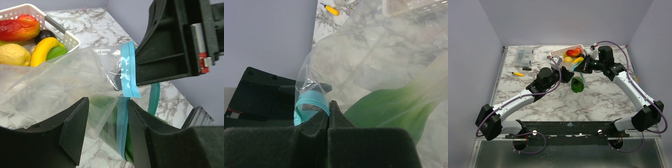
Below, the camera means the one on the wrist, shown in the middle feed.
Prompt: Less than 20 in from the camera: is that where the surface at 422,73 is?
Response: yes

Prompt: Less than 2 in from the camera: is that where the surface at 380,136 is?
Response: yes

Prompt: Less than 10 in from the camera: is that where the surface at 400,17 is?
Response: no

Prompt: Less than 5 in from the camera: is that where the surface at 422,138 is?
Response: no

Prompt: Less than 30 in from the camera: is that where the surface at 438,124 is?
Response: yes

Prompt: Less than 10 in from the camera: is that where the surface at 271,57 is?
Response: no

